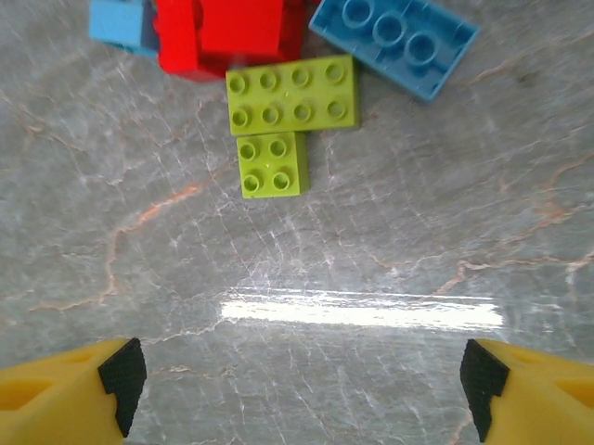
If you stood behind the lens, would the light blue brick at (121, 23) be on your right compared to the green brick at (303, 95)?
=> no
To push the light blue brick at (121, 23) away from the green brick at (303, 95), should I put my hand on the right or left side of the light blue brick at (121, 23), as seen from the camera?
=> right
